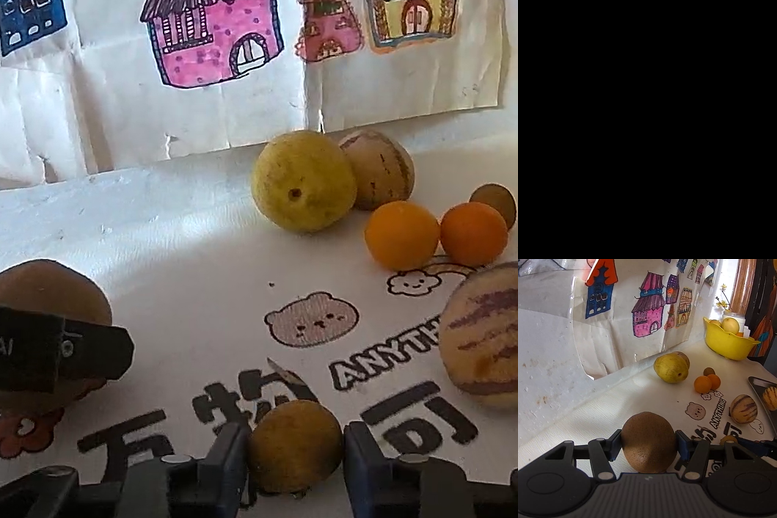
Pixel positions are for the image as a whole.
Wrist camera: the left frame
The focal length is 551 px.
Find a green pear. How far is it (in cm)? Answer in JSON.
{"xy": [304, 182], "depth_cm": 26.0}
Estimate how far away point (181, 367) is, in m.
0.213
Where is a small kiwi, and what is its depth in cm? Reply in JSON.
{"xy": [498, 204], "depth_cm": 27.3}
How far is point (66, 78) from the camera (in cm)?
24.8
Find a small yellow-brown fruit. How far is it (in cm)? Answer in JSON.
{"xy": [295, 446], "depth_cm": 13.3}
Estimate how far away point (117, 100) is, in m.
0.265
